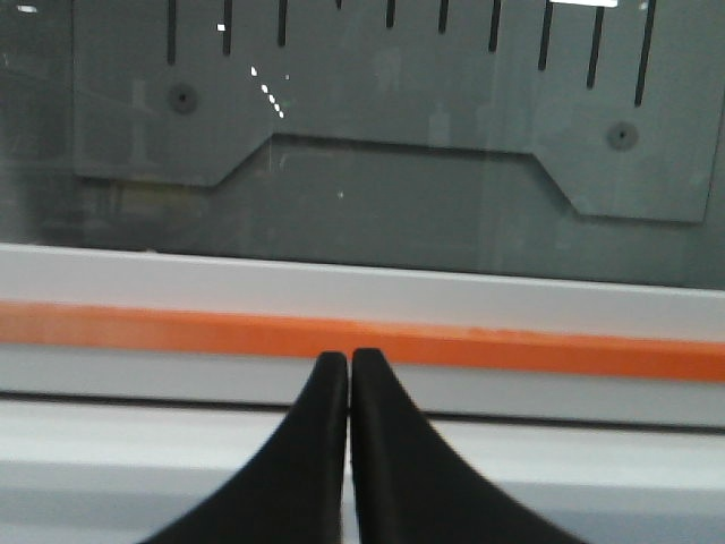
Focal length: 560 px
By how much should the gripper move forward to bring its tips level with the orange handle bar at pixel (510, 346) in cm? -> Approx. 22.6 cm.
You're trying to reach the orange handle bar at pixel (510, 346). Move left or right? -> For the orange handle bar at pixel (510, 346), it's right.
